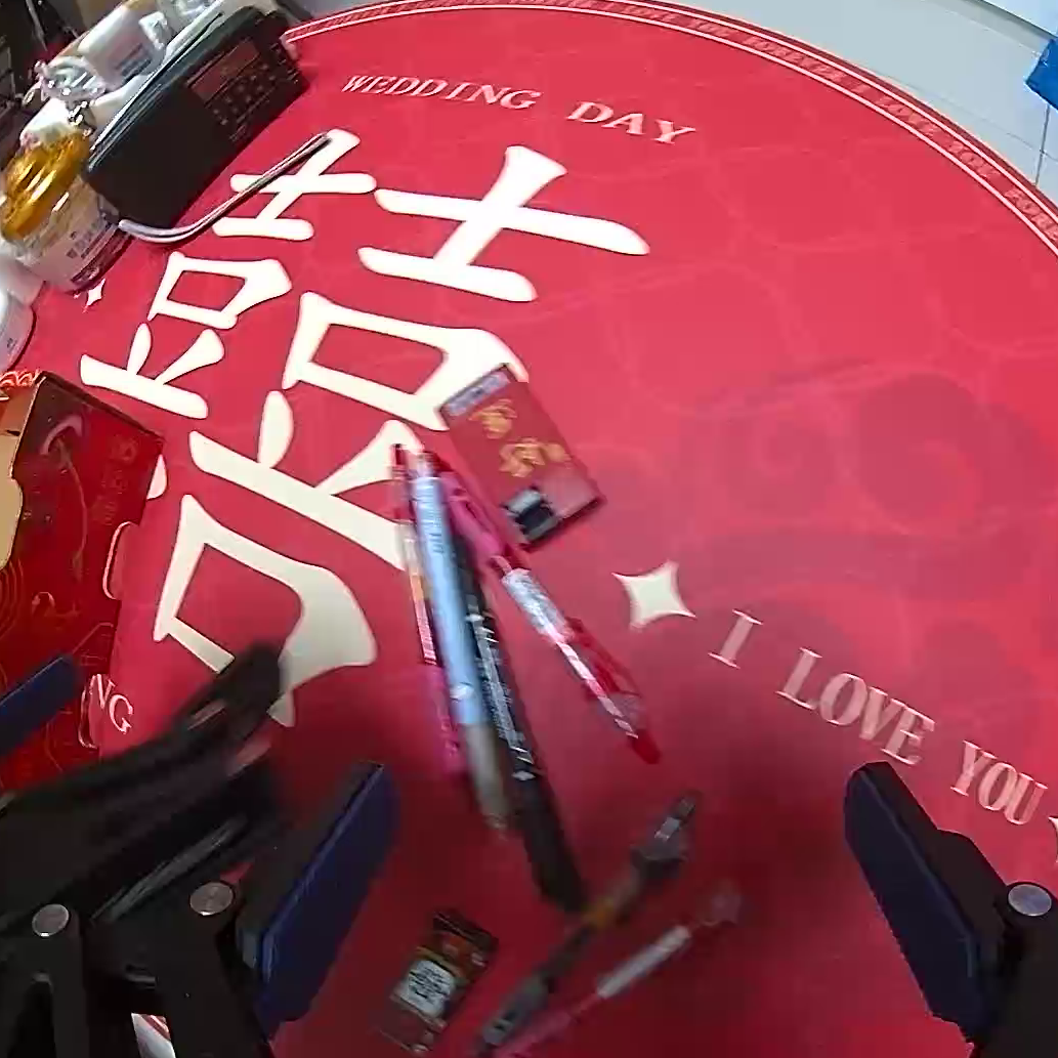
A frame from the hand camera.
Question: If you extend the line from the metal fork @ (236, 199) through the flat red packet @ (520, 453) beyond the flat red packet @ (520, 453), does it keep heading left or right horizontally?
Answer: right

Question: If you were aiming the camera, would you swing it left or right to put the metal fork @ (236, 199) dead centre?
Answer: left

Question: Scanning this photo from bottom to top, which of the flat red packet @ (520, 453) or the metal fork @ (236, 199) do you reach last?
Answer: the metal fork

